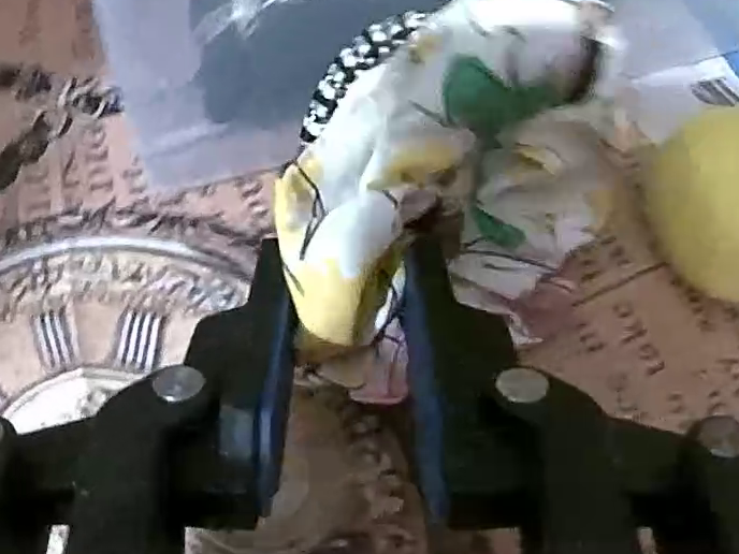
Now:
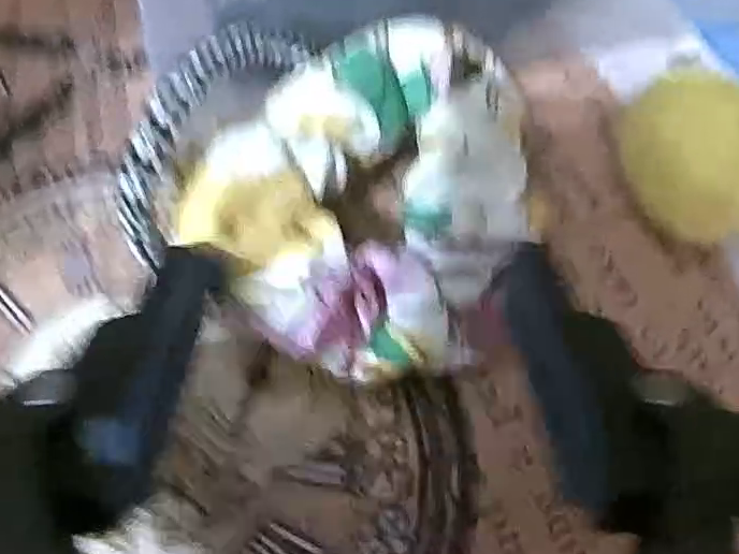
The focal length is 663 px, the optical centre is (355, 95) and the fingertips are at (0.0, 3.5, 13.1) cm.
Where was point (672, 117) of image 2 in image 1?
[702, 157]
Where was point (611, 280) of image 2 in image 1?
[636, 343]
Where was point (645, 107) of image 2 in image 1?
[674, 148]
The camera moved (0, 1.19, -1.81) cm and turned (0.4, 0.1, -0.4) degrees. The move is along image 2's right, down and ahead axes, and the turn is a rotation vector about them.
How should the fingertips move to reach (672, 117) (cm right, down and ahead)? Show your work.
Match in image 1: (702, 157)
Lens distortion: too large to triangulate
Depth ≈ 15.4 cm
Right of the camera ≈ 8.0 cm
Down from the camera ≈ 0.5 cm
Offset = (right, down, depth) − fingertips = (8.0, 0.5, 15.4) − (0.0, 3.5, 13.1) = (8.0, -3.0, 2.3) cm
Would closing now pinch that exact spot? no
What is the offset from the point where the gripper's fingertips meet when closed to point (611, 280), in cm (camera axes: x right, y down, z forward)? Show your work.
Match in image 1: (636, 343)
Lens distortion: too large to triangulate
Depth ≈ 15.2 cm
Right of the camera ≈ 6.4 cm
Down from the camera ≈ 4.6 cm
Offset = (right, down, depth) − fingertips = (6.4, 4.6, 15.2) − (0.0, 3.5, 13.1) = (6.4, 1.1, 2.1) cm
Would closing now pinch that exact spot? no
